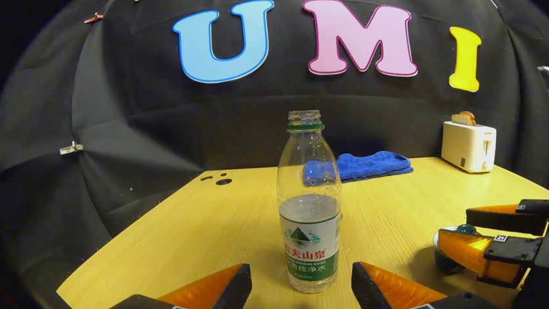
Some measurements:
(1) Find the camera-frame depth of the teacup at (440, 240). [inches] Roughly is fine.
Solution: 6in
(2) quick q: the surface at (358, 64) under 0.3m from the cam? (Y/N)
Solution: N
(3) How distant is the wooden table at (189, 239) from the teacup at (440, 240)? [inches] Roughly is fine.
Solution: 16in
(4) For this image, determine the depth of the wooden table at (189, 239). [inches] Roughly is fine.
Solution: 13in
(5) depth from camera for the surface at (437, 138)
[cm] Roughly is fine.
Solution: 59cm
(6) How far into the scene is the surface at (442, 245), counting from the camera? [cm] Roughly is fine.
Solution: 15cm
